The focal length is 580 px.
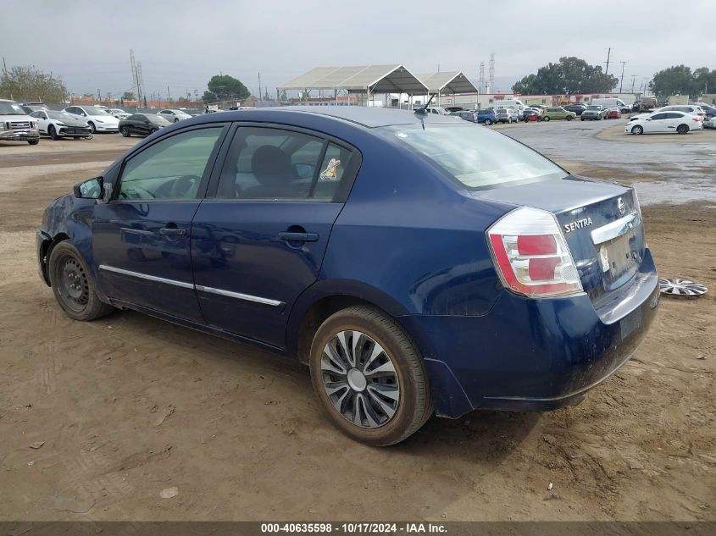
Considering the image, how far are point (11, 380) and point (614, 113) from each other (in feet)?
217

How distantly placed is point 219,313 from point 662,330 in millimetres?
3277

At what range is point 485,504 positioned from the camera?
101 inches

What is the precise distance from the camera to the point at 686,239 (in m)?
7.43

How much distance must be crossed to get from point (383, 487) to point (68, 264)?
138 inches

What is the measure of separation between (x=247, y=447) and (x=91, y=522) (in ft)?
2.62

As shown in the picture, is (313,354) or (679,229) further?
(679,229)

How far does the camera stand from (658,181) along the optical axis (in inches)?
527

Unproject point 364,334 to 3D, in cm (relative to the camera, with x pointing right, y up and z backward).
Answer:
(3, -33, -285)

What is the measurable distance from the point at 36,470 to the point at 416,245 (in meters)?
2.17

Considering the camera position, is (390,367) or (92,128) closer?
(390,367)

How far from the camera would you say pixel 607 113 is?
6053 centimetres

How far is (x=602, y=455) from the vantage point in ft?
9.43

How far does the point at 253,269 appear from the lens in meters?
3.24

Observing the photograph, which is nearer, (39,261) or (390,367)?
(390,367)

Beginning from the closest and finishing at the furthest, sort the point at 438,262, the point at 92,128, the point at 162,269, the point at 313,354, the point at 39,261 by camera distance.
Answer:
the point at 438,262, the point at 313,354, the point at 162,269, the point at 39,261, the point at 92,128

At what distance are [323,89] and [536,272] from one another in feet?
133

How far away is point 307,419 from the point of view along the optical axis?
3291 millimetres

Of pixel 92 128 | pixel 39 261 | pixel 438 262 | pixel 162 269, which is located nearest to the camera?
pixel 438 262

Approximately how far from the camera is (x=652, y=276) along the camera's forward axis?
3232mm

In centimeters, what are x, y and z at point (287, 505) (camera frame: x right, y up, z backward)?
(-31, -106, -257)

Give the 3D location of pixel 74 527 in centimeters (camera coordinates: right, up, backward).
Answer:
(-121, -111, -247)

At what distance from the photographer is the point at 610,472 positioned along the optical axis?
9.00ft
